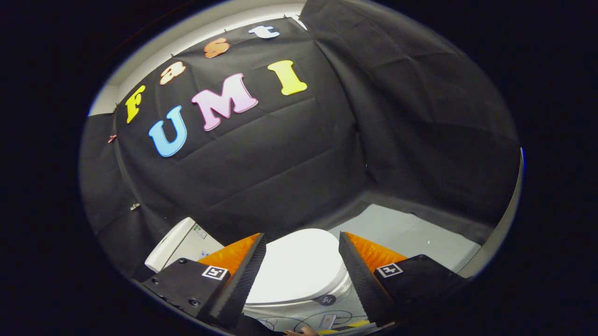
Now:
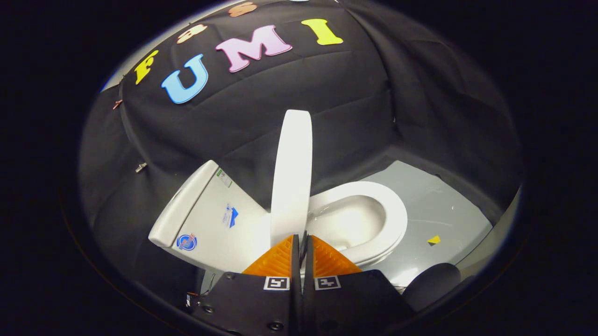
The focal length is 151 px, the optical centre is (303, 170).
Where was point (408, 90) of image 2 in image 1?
[376, 132]
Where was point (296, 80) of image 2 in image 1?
[262, 139]
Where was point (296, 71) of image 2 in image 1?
[262, 129]
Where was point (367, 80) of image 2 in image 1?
[334, 129]
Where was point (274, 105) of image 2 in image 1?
[245, 165]
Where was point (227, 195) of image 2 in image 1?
[202, 243]
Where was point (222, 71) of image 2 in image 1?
[198, 128]
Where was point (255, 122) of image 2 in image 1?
[229, 180]
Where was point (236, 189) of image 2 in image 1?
[210, 240]
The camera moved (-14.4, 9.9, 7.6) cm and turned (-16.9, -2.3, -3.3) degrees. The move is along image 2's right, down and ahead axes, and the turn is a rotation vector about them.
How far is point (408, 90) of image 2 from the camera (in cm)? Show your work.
Same point in image 1: (376, 132)
Lens distortion: too large to triangulate
Estimated depth ≈ 62.1 cm
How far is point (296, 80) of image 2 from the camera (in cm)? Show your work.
Same point in image 1: (262, 139)
Lens distortion: too large to triangulate
Estimated depth ≈ 64.9 cm
